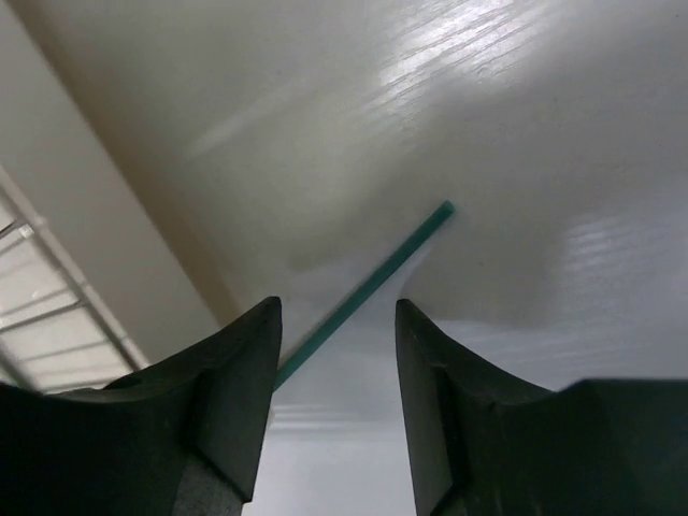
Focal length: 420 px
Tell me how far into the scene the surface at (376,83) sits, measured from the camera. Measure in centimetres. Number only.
11.6
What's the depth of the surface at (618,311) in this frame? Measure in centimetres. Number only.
12.1
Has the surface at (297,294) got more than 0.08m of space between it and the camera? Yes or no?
Yes
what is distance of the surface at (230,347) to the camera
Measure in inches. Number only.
3.8
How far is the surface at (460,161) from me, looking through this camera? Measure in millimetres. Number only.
118
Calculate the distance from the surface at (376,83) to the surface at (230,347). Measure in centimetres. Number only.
7.9
